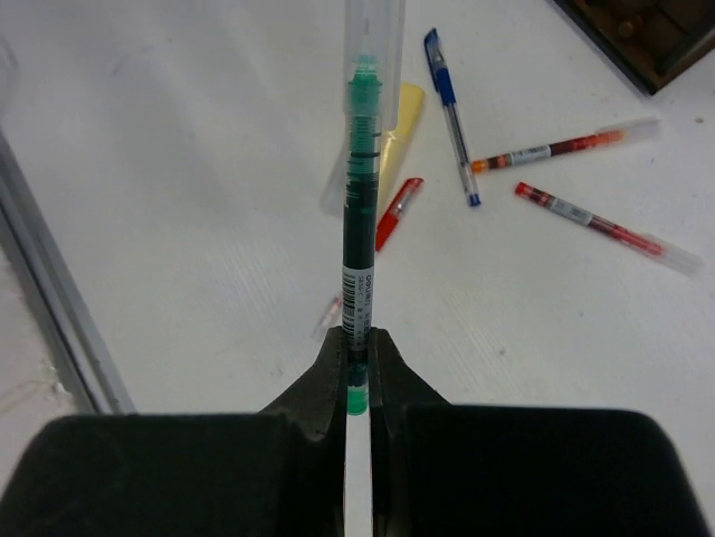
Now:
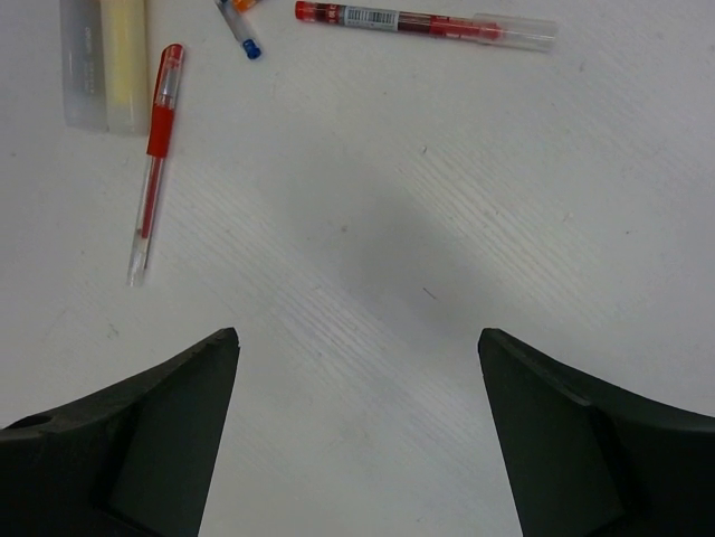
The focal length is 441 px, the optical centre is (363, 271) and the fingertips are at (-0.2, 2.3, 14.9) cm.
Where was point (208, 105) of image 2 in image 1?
[425, 226]
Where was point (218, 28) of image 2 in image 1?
[452, 177]
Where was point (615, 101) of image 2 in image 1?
out of view
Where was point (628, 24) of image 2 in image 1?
out of view
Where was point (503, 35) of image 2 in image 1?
[663, 255]
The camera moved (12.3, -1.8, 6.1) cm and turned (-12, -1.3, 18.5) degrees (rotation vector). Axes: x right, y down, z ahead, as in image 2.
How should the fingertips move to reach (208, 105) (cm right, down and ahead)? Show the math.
In image 1: (425, 226)
Lens distortion: small
With the camera's turn undone = (425, 226) rotated by (12, 1.3, -18.5) degrees = (405, 110)
Shift in x = 405 - 208 = 197 px
Pixels from centre = 405 - 363 = 42 px
Depth = (focal length · move right - pixels from centre · move ahead) / shift = (441 · 12.3 - 42 · 6.1) / 197 = (5424.3 - 256.2) / 197 = 5168.1 / 197 = 26.2 cm
Right of the camera = (x - centre x) · depth / focal length = (208 - 363) · 26.2 / 441 = -9.2 cm
Down from the camera = (y - centre y) · depth / focal length = (105 - 271) · 26.2 / 441 = -9.9 cm
Offset = (right, down, depth) - fingertips = (-9.2, -9.9, 26.2) - (-0.2, 2.3, 14.9) = (-9.0, -12.2, 11.3) cm
Between the fingers? no
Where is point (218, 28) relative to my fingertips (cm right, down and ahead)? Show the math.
In image 1: (452, 177)
Lens distortion: small
With the camera's turn undone = (452, 177) rotated by (12, 1.3, -18.5) degrees = (417, 47)
Shift in x = 417 - 218 = 199 px
Pixels from centre = 417 - 363 = 54 px
Depth = (focal length · move right - pixels from centre · move ahead) / shift = (441 · 12.3 - 54 · 6.1) / 199 = (5424.3 - 329.4) / 199 = 5094.9 / 199 = 25.6 cm
Right of the camera ≈ -8.5 cm
Down from the camera ≈ -14.3 cm
Offset = (right, down, depth) - fingertips = (-8.5, -14.3, 25.6) - (-0.2, 2.3, 14.9) = (-8.3, -16.6, 10.7) cm
Between the fingers? no
